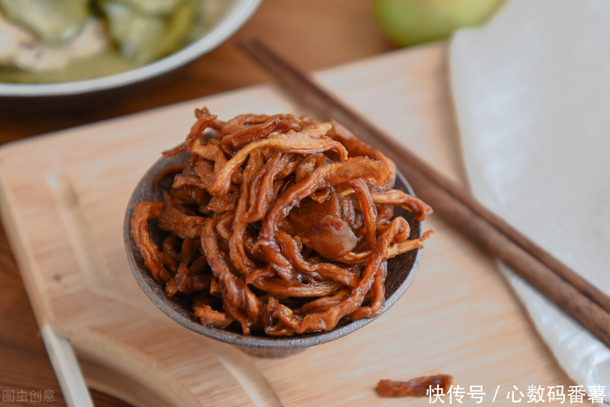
- How broad is the braised shredded meat at 277,224? Answer in mm.
- 104 millimetres wide.
- Is the dark ceramic bowl at 255,341's width under 200 millimetres?
- yes
- What distance separates the braised shredded meat at 277,224 from the camera? Answer in mm.
- 256 millimetres or so.
- What distance is the dark ceramic bowl at 255,341 from the camera at? Answer in mm.
- Maybe 248 millimetres.
